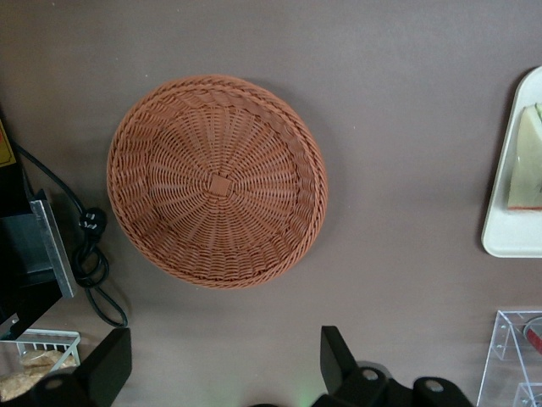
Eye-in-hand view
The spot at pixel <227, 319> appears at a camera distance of 0.574m.
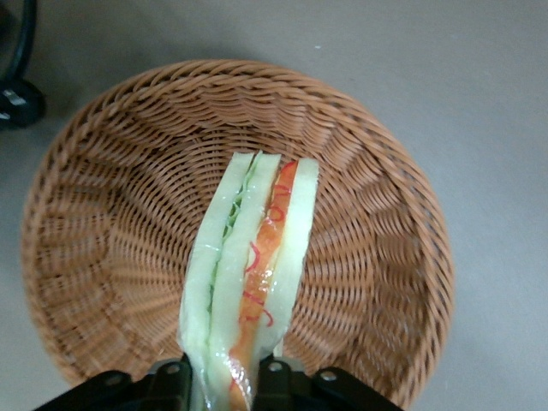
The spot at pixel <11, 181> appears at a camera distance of 0.283m.
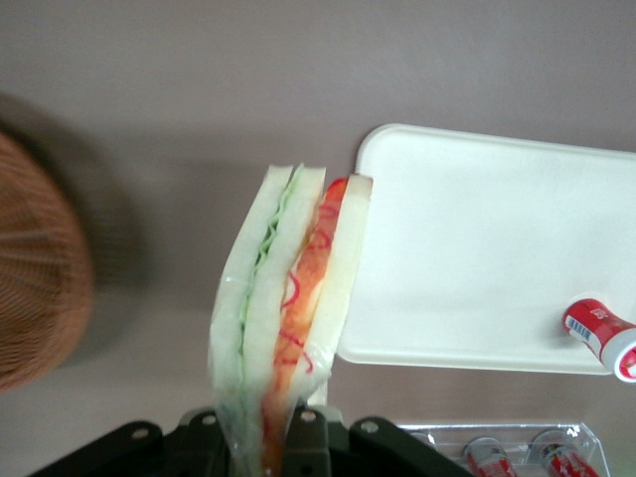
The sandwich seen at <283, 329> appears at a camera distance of 0.125m.
